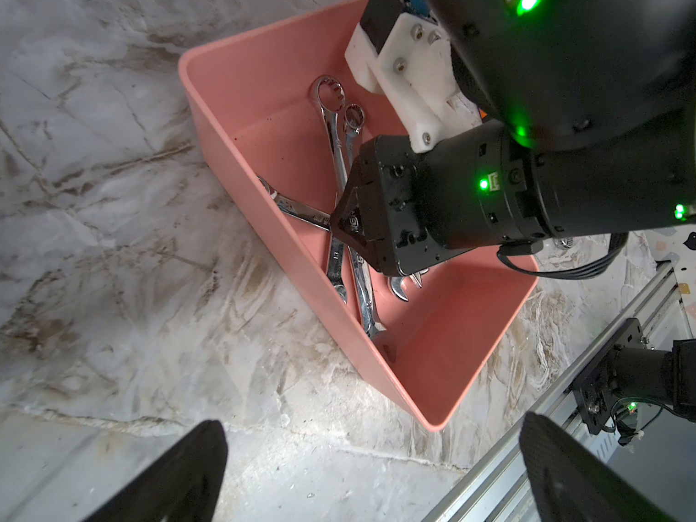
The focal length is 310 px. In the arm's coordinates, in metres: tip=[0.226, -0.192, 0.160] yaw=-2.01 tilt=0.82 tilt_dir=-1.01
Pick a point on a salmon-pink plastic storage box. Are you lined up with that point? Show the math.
Salmon-pink plastic storage box: pixel (249, 76)
Spot straight below the gripper: (269, 371)
Offset right in the picture: about -0.035 m
Offset up in the picture: about 0.165 m
Picture right, in the arm's axes = (cos(yaw), sin(yaw)) = (cos(-2.01), sin(-2.01)) = (-0.425, -0.905)
Picture up, in the arm's axes = (-sin(yaw), cos(yaw)) = (0.905, -0.425)
Move = offset right * picture right + offset up * picture up = -0.035 * (-0.425, -0.905) + 0.165 * (0.905, -0.425) = (0.164, -0.038) m
Target = tip + move = (0.226, -0.192) + (0.164, -0.038) = (0.390, -0.230) m
Distance to move = sqrt(0.164^2 + (-0.038)^2) = 0.168 m
Lined up (within 0.02 m)? 0.168 >= 0.02, so no
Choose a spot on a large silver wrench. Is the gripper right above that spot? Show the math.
Large silver wrench: pixel (328, 112)
Spot straight below the gripper: (269, 371)
Offset right in the picture: about 0.031 m
Offset up in the picture: about 0.189 m
Picture right, in the arm's axes = (cos(yaw), sin(yaw)) = (cos(-2.01), sin(-2.01)) = (-0.425, -0.905)
Picture up, in the arm's axes = (-sin(yaw), cos(yaw)) = (0.905, -0.425)
Move = offset right * picture right + offset up * picture up = 0.031 * (-0.425, -0.905) + 0.189 * (0.905, -0.425) = (0.158, -0.108) m
Target = tip + move = (0.226, -0.192) + (0.158, -0.108) = (0.384, -0.300) m
Distance to move = sqrt(0.158^2 + (-0.108)^2) = 0.191 m
Lined up (within 0.02 m)? 0.191 >= 0.02, so no
